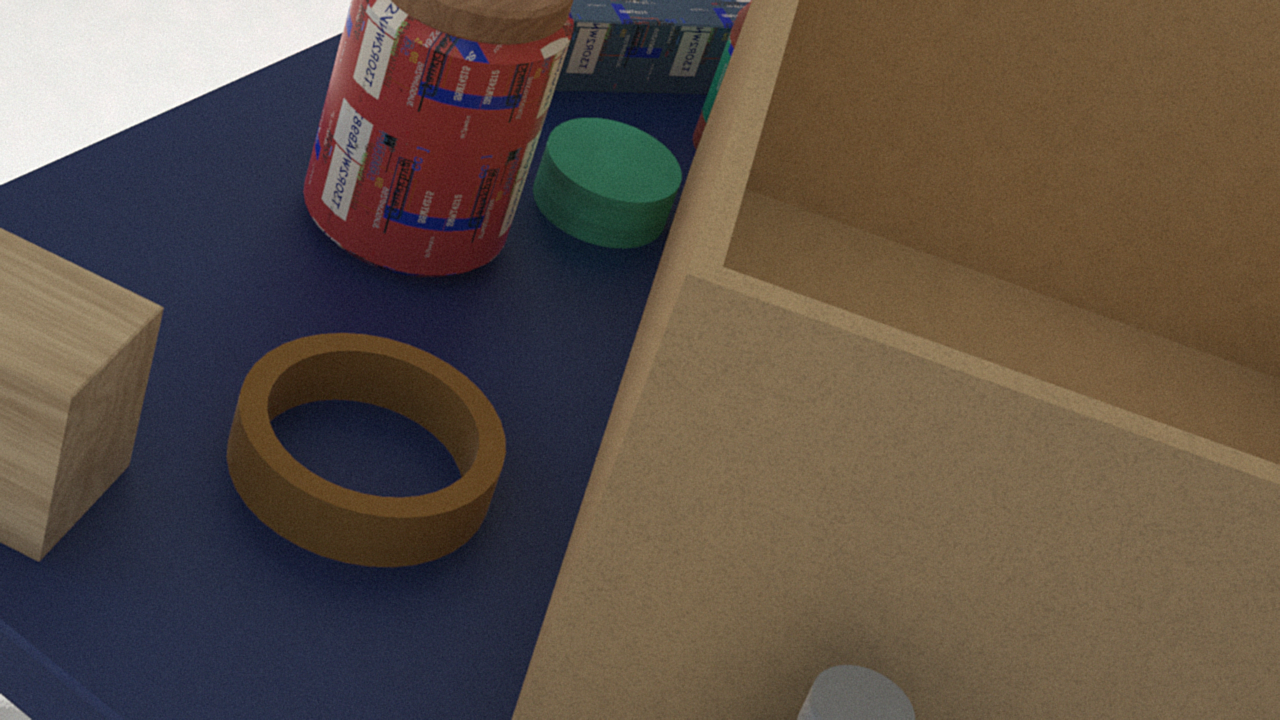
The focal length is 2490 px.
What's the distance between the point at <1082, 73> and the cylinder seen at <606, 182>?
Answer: roughly 8.0 inches
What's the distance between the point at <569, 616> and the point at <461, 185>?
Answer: roughly 10.5 inches
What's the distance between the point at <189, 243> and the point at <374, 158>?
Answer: roughly 3.2 inches
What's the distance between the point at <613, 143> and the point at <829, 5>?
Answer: roughly 4.2 inches
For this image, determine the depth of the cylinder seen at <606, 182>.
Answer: 40.6 inches.
